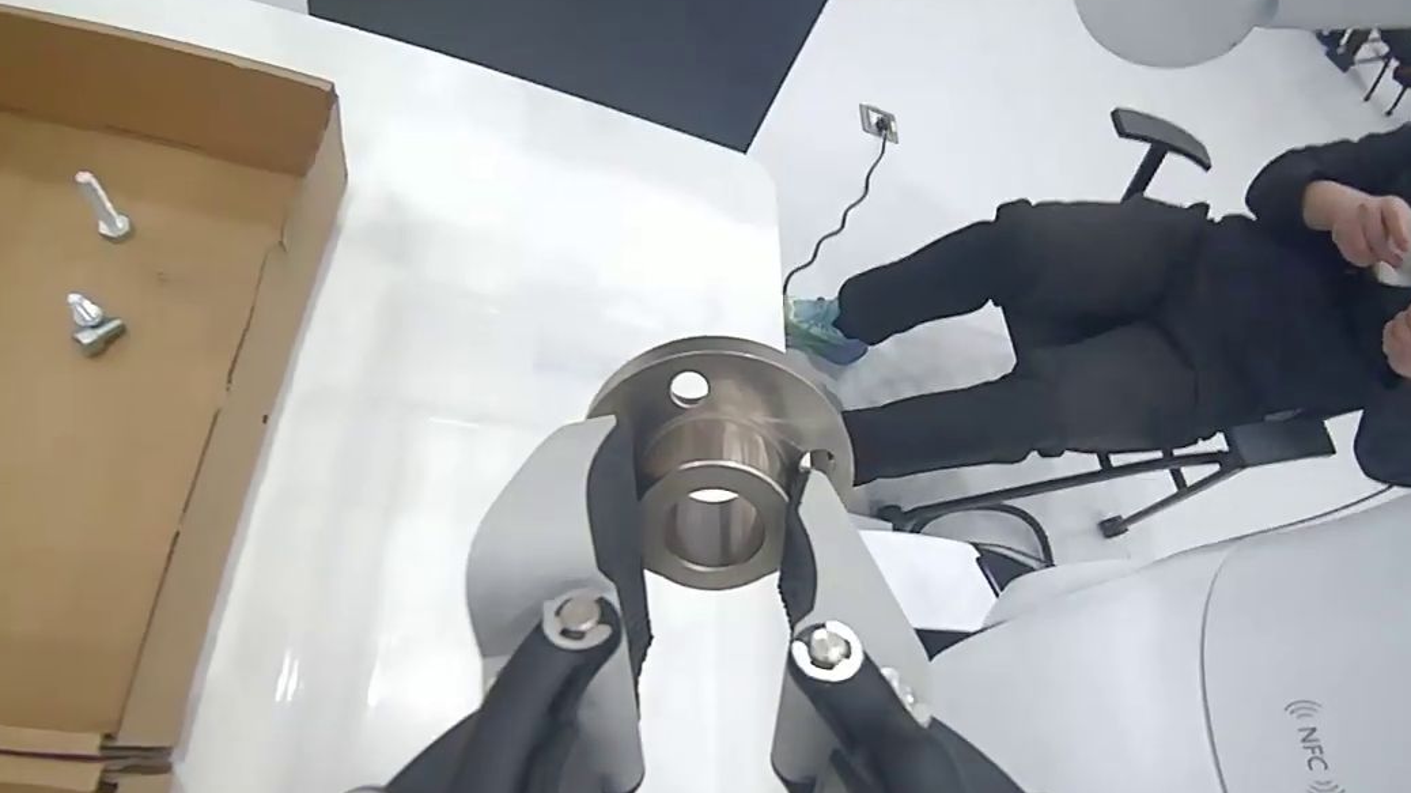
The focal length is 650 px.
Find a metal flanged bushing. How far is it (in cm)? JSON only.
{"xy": [725, 422], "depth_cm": 12.2}
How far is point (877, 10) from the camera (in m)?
2.055
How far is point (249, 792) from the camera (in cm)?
26.1
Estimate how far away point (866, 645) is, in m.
0.093
